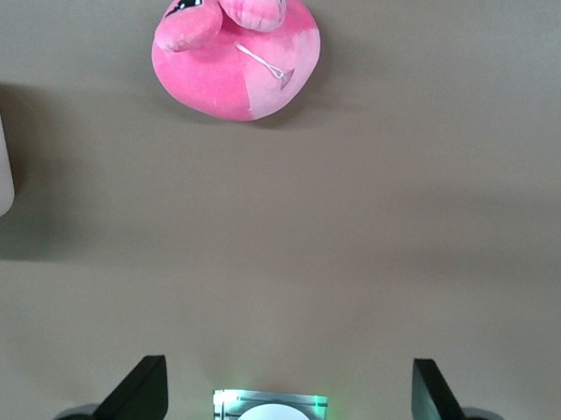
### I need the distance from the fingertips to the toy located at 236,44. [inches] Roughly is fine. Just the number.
13

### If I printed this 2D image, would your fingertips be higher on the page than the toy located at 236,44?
no

